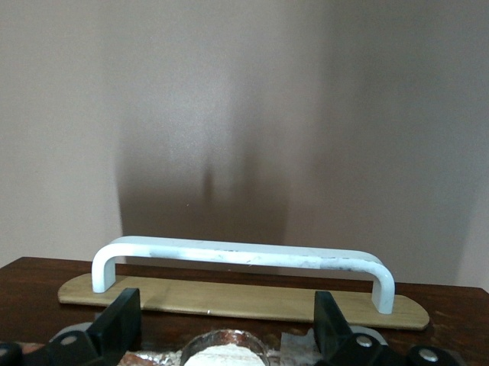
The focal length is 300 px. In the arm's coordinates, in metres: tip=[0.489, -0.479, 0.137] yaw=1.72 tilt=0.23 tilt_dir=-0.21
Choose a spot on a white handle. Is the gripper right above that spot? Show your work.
White handle: at (184, 249)
Where the gripper would land: (247, 205)
Gap right in the image ≈ -0.023 m
Gap up in the image ≈ 0.028 m, after correcting for the viewing angle (in raw pixels, the point is below the landing spot)
Image right, in the arm's axes = (cos(yaw), sin(yaw)) = (cos(1.72), sin(1.72)) = (-0.149, 0.989)
Image up, in the arm's axes = (-sin(yaw), cos(yaw)) = (-0.989, -0.149)
Move = gap right * image right + gap up * image up = -0.023 * (-0.149, 0.989) + 0.028 * (-0.989, -0.149) = (-0.024, -0.027) m
New position = tip + move = (0.489, -0.479) + (-0.024, -0.027) = (0.465, -0.506) m
Length of the move = sqrt((-0.024)^2 + (-0.027)^2) = 0.036 m
Lined up (within 0.02 m)? 0.036 >= 0.02, so no
